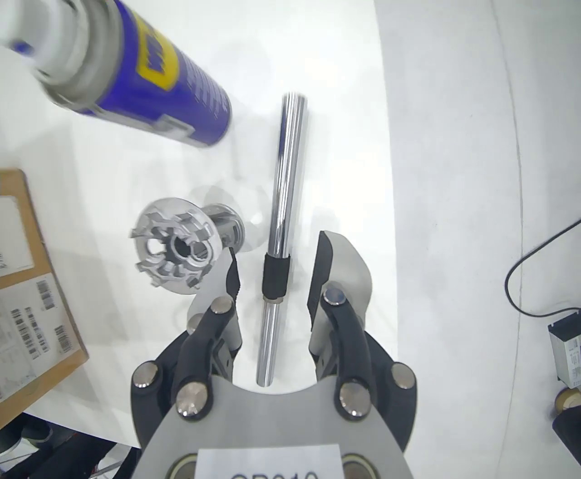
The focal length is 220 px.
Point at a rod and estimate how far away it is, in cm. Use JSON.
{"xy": [285, 182], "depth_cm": 14.5}
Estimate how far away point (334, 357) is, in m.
0.069
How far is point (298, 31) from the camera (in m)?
0.136
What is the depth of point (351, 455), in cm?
5.3
